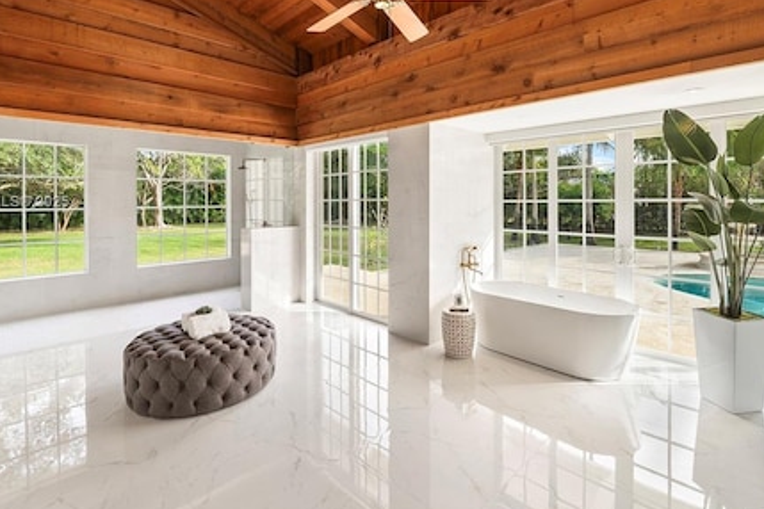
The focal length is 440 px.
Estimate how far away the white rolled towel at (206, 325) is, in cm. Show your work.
Edges: (182, 329), (229, 316)
True span ≈ 38.5 cm
Apparent span = √((229 − 182)² + (329 − 316)²) = 49 px
Distance = focal length × true span / apparent span = 440 × 38.5 / 49 = 345.7 cm
